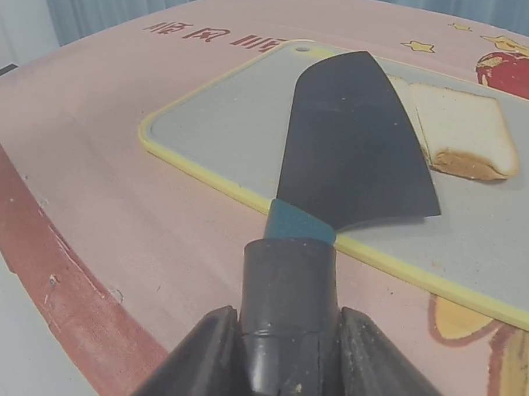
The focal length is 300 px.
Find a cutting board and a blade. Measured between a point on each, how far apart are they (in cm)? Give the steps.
Cutting board: at (511, 250), depth ≈ 10.8 cm
Blade: at (352, 166), depth ≈ 13.3 cm
Gap across the image ≈ 7.5 cm
Depth gap = 13.3 − 10.8 = 2.5 cm
Distance = √(gap across the image² + depth gap²) = √(7.5² + 2.5²) = 7.9 cm
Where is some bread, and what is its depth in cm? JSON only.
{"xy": [465, 132], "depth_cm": 15.2}
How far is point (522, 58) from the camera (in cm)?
30.9
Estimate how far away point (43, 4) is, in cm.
220.1
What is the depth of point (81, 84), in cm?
24.5
